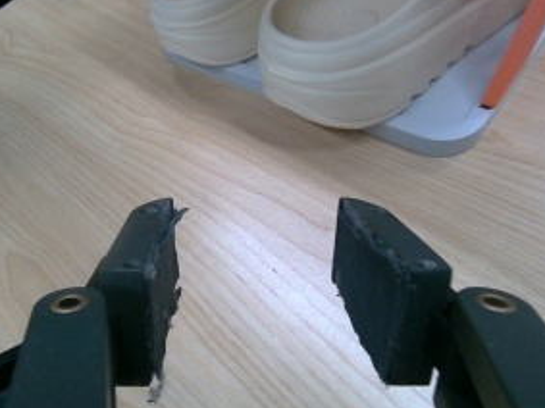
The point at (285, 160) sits 24.6 centimetres from the camera.
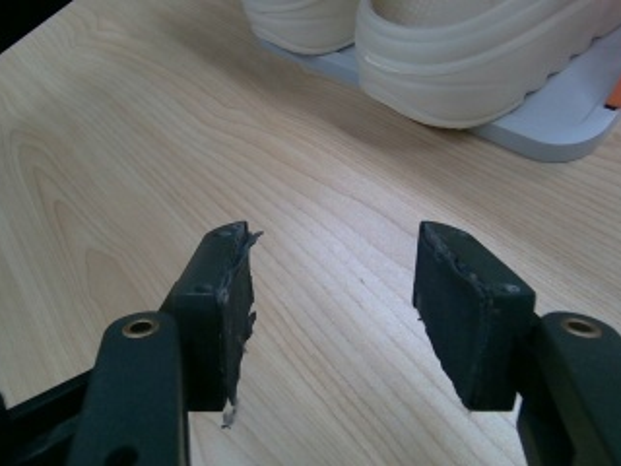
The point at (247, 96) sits 28.3 centimetres from the camera.
